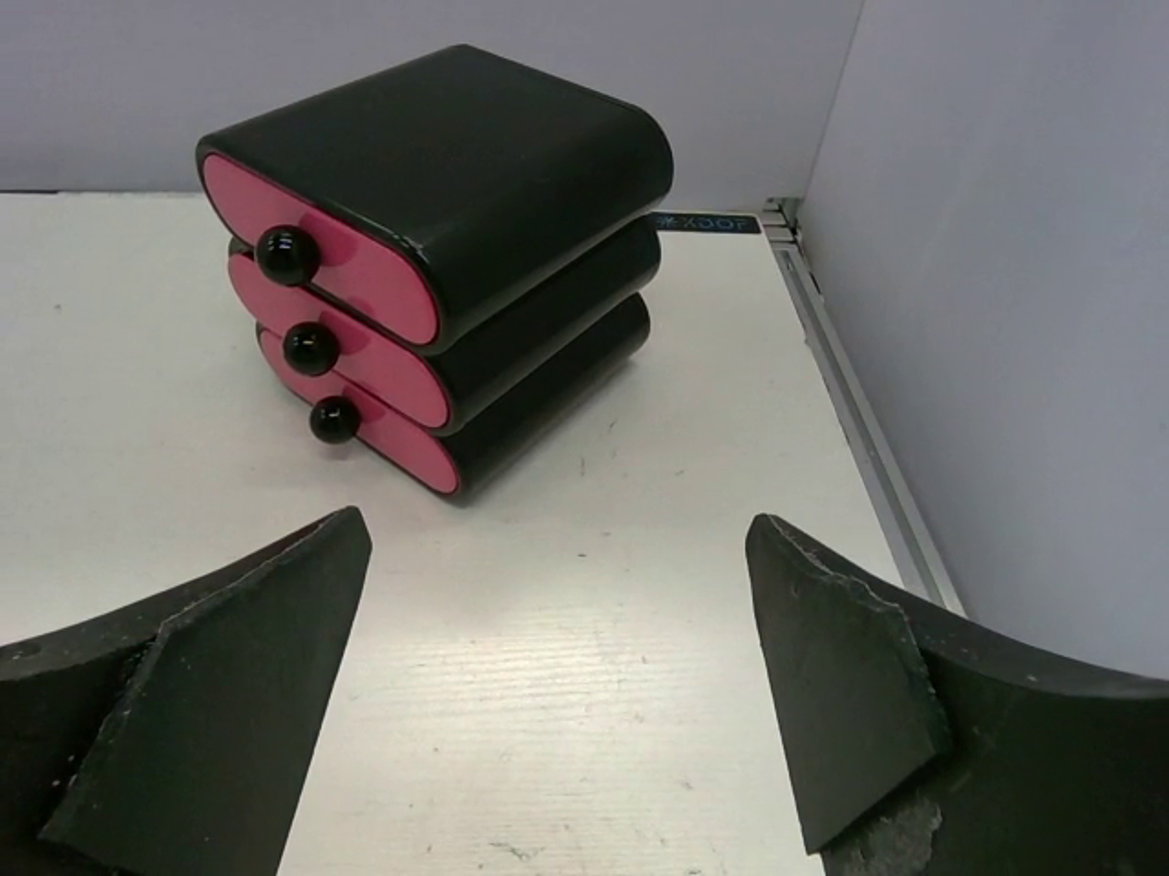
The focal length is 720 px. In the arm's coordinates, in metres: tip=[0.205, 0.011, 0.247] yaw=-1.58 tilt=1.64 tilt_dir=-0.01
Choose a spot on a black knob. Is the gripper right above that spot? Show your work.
Black knob: at (285, 247)
Where the gripper would land: (550, 841)
Error right in the picture ≈ -0.138 m
Error up in the picture ≈ 0.217 m
Picture right, in the arm's axes = (cos(yaw), sin(yaw)) = (cos(-1.58), sin(-1.58)) = (-0.009, -1.000)
Picture up, in the arm's axes = (-sin(yaw), cos(yaw)) = (1.000, -0.009)
Move = error right * picture right + error up * picture up = -0.138 * (-0.009, -1.000) + 0.217 * (1.000, -0.009) = (0.218, 0.136) m
New position = tip + move = (0.205, 0.011) + (0.218, 0.136) = (0.423, 0.147) m
Distance to move = sqrt(0.218^2 + 0.136^2) = 0.257 m
Lined up (within 0.02 m)? 0.257 >= 0.02, so no
